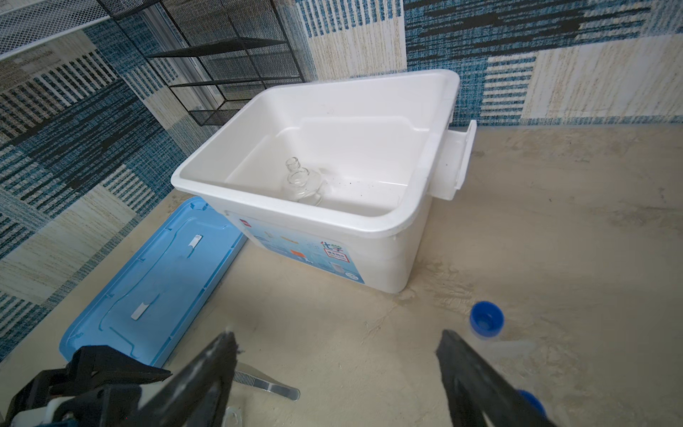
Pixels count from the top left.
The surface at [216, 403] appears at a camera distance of 8 cm.
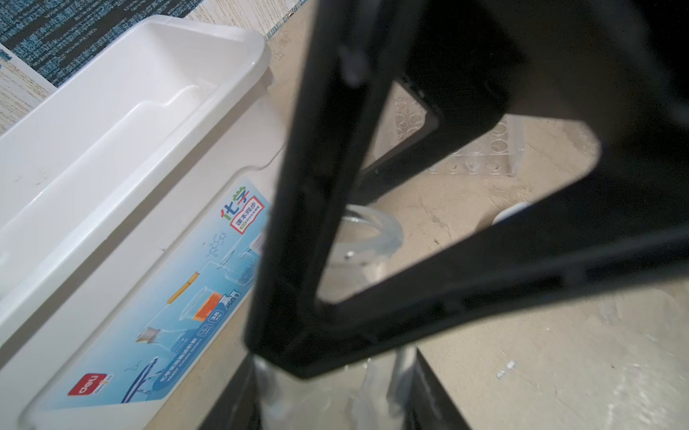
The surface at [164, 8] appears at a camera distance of 44 cm.
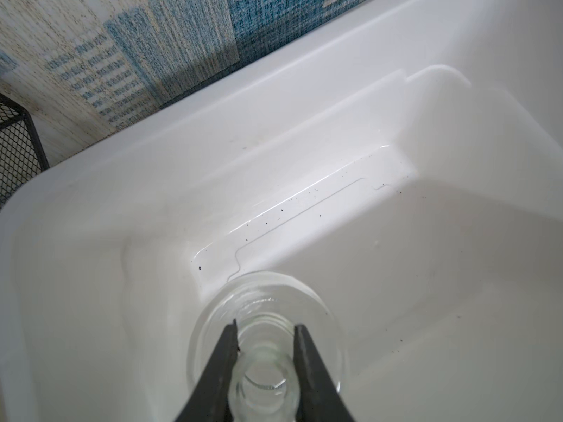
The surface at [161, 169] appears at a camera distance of 13 cm.
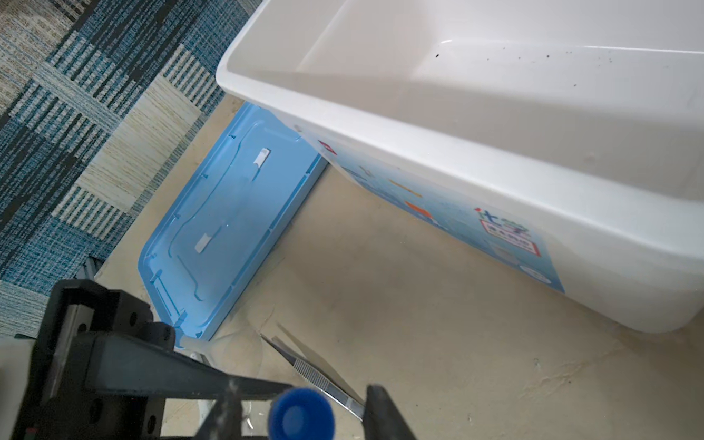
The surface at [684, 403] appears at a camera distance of 21 cm.
